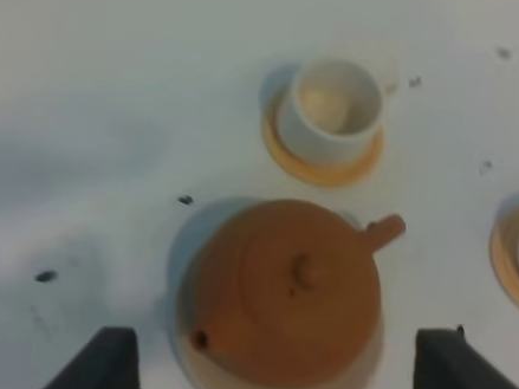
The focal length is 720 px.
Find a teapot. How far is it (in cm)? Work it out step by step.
Pixel: (293, 298)
Endpoints: (278, 388), (296, 201)
Size in pixels = √((296 − 278)² + (388 − 201)²) = 188 px
Real size ≈ 8.5 cm
Depth = focal length × real size / size in pixels = 720 × 8.5 / 188 = 32.6 cm
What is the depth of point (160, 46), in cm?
43.2
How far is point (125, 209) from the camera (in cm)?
38.1
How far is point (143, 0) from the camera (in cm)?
44.5
